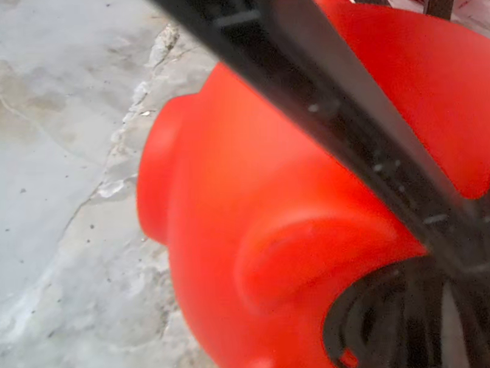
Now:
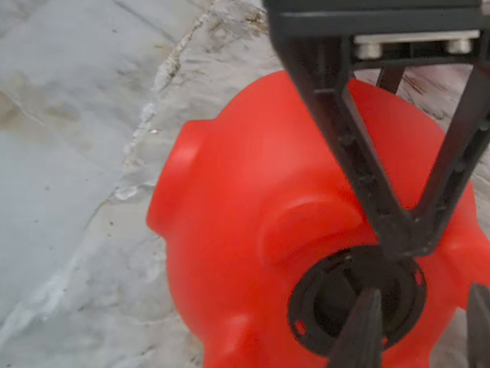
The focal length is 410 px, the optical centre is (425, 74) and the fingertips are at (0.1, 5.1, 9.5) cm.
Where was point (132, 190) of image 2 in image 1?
[118, 184]
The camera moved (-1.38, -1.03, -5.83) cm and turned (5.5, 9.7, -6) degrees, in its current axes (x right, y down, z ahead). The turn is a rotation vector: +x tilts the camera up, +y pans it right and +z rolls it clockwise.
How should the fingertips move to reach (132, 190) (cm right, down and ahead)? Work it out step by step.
In image 1: (118, 184)
Lens distortion: small
Without the rotation = (118, 184) rotated by (-5.5, -9.7, 6) degrees = (-35, 206)
Shift in x = -35 - 132 = -167 px
Pixels from centre = -35 - 425 = -460 px
Depth = (focal length * move right - pixels from centre * move ahead) / shift = (410 * (-1.38) - (-460) * (-5.83)) / (-167) = (-565.8 - 2681.8) / (-167) = -3247.6 / (-167) = 19.4 cm
Right of the camera: about -13.9 cm
Down from the camera: about 5.1 cm
Offset = (right, down, depth) - fingertips = (-13.9, 5.1, 19.4) - (0.1, 5.1, 9.5) = (-14.0, 0.0, 9.9) cm
Would the fingertips close on that exact spot? no
